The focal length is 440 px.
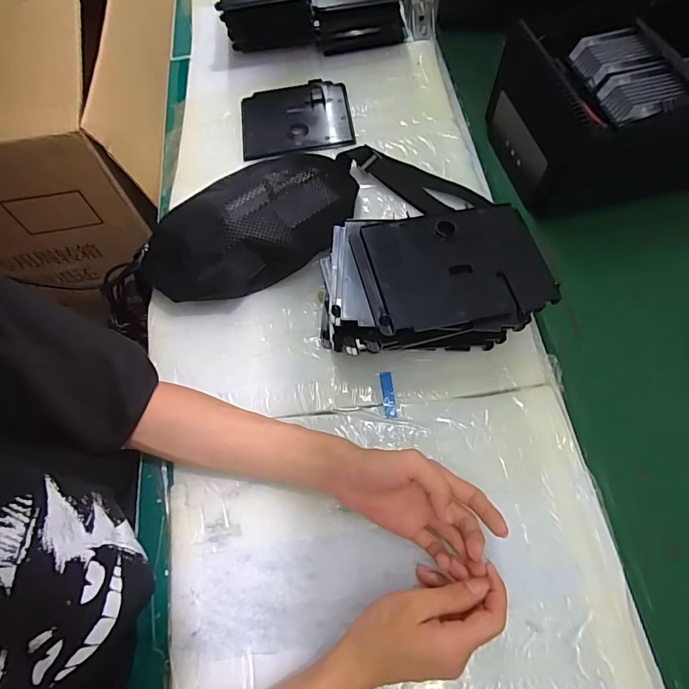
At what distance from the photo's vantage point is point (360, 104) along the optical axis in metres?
0.648

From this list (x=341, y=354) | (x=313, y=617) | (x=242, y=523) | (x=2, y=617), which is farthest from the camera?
(x=341, y=354)

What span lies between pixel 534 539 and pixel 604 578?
60 mm

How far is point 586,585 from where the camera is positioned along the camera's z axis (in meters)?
0.371

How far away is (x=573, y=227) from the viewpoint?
56.0 centimetres

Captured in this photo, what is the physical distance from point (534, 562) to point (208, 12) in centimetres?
95.3

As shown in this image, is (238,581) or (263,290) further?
(263,290)

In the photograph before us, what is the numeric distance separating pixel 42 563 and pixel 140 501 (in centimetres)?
14.7

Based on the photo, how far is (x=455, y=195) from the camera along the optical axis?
55.8 centimetres

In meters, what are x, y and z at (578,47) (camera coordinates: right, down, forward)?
(0.280, -0.355, 0.532)

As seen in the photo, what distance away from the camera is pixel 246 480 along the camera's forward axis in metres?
0.434

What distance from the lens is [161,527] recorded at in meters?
0.428

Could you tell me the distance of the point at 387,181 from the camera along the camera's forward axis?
0.578 meters

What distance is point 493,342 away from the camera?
46.6cm

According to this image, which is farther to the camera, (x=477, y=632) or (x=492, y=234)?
(x=492, y=234)

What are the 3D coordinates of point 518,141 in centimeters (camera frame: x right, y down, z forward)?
(21.8, -25.4, 55.6)

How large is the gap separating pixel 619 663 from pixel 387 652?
0.627 feet

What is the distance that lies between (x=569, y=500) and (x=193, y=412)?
35.4cm

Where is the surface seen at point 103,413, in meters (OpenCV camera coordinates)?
(-0.206, 0.059, 0.376)

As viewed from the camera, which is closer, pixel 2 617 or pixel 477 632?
pixel 2 617

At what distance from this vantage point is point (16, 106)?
509 millimetres

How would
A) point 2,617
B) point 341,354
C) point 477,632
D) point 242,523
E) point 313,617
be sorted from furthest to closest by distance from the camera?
1. point 341,354
2. point 242,523
3. point 313,617
4. point 477,632
5. point 2,617

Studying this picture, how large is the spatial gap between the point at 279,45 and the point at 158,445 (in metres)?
0.635
